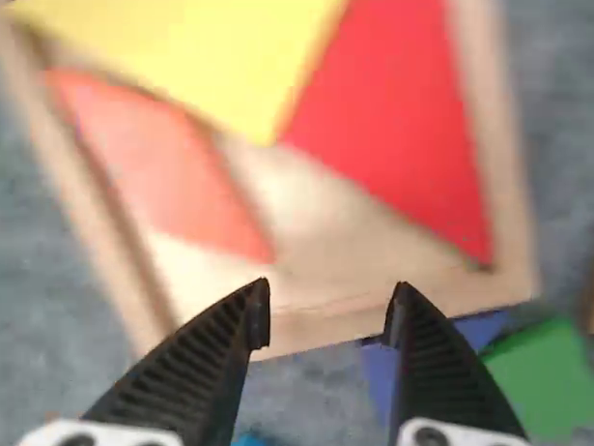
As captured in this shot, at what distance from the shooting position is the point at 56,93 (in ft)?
0.37

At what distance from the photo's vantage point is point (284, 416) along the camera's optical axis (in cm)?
15.2

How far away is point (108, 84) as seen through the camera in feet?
0.38

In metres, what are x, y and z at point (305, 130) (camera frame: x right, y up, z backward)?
(0.002, 0.025, -0.117)

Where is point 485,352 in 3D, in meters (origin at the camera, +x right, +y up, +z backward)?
(0.060, -0.041, -0.141)

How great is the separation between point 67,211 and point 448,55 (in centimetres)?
11.3

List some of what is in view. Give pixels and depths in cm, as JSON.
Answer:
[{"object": "red triangle", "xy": [399, 109], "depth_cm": 11.5}, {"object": "tray floor", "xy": [312, 216], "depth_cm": 12.9}]

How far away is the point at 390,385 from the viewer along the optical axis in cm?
13.8

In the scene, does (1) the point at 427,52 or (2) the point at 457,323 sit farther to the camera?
(2) the point at 457,323

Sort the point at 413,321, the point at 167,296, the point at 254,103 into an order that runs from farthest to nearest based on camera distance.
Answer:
the point at 167,296
the point at 254,103
the point at 413,321

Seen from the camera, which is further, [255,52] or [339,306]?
[339,306]

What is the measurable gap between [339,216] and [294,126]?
0.03 metres

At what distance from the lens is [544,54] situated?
116 mm

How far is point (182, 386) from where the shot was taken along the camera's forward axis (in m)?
0.08

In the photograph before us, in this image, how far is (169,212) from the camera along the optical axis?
123 mm

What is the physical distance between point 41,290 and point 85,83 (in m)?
0.07

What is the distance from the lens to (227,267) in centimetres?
13.3

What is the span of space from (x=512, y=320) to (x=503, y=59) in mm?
80
